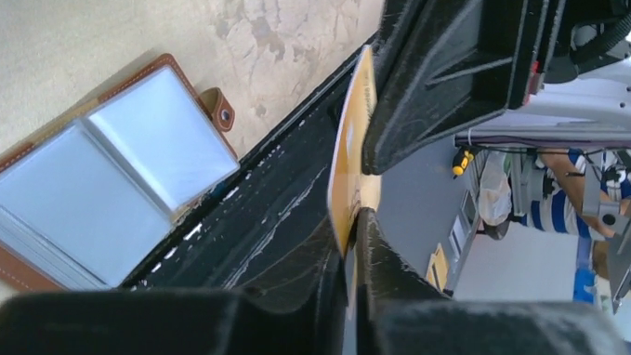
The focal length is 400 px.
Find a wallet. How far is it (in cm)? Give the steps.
Location: (85, 194)
Opposite edges: (58, 117), (149, 252)
Span in pixels = sqrt((149 - 58)^2 + (252 - 117)^2) = 163 px
Real span ≈ 10.3 cm
Distance = focal length * real span / span in pixels = 400 * 10.3 / 163 = 25.3 cm
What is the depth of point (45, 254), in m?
0.226
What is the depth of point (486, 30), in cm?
16.0
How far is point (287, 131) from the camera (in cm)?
41.1
